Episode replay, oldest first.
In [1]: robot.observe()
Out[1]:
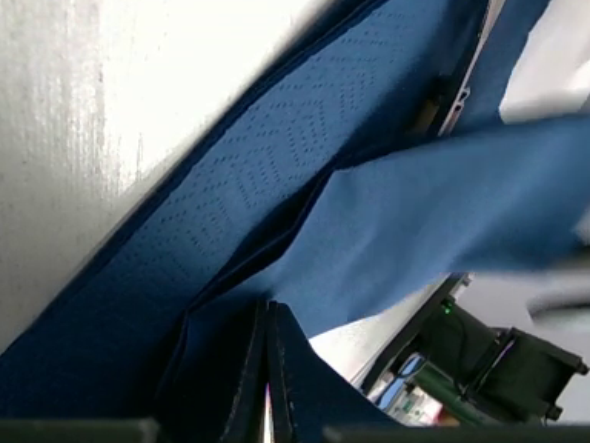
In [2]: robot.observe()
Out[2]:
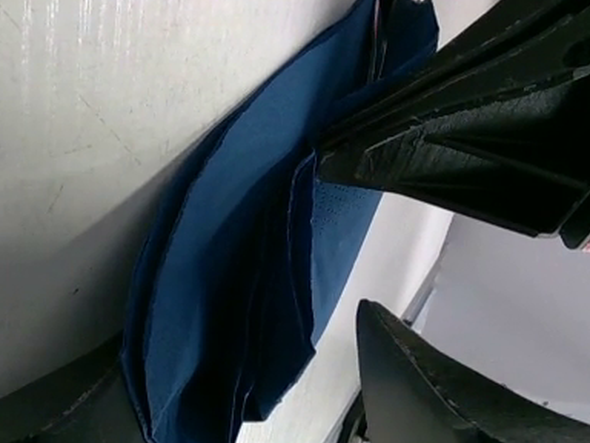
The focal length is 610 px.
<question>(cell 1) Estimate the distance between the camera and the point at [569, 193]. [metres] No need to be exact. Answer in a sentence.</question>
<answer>Seen from the camera, the point at [569, 193] lies at a depth of 0.19 m.</answer>
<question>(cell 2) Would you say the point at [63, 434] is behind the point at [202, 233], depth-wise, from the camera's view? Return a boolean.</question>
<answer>false</answer>
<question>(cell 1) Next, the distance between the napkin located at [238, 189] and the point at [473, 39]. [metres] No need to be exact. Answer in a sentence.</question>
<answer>Measured in 3D, the distance from the napkin located at [238, 189] to the point at [473, 39] is 0.08 m.</answer>
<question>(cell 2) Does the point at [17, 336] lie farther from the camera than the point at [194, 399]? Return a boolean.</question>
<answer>false</answer>
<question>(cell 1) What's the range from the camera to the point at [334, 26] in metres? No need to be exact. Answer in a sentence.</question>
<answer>The camera is separated from the point at [334, 26] by 0.10 m.</answer>
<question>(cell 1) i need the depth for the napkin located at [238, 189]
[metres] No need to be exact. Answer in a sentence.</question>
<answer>Relative to the camera, the napkin located at [238, 189] sits at a depth of 0.10 m.</answer>
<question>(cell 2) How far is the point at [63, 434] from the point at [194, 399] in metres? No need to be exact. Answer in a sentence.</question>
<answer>In the real scene, the point at [63, 434] and the point at [194, 399] are separated by 0.09 m, point to point.</answer>
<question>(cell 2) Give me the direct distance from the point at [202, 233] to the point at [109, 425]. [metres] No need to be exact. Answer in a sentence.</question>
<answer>As the crow flies, the point at [202, 233] to the point at [109, 425] is 0.06 m.</answer>
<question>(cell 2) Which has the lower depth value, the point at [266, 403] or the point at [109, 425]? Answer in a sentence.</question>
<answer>Checking the point at [266, 403] against the point at [109, 425], the one with less depth is the point at [109, 425].</answer>
